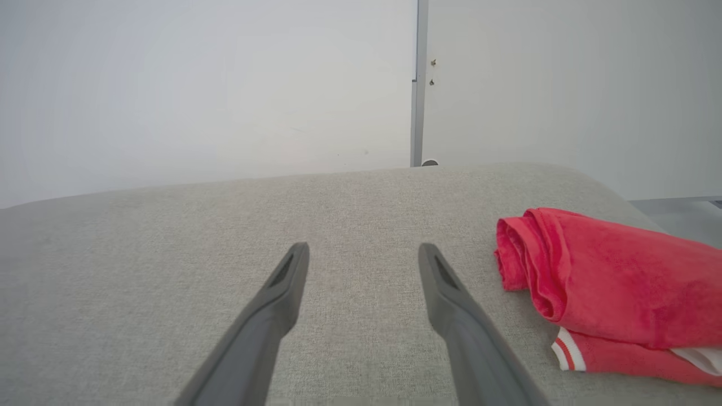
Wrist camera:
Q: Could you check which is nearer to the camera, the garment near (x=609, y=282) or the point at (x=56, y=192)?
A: The garment near (x=609, y=282) is in front.
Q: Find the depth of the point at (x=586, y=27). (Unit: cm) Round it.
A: The point at (x=586, y=27) sits about 54 cm away.
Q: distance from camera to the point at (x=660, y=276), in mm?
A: 188 mm.
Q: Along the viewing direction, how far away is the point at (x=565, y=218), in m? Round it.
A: 0.23 m or so.
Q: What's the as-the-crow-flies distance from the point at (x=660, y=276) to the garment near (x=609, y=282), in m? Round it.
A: Close to 0.04 m.
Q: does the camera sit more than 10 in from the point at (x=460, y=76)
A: Yes.
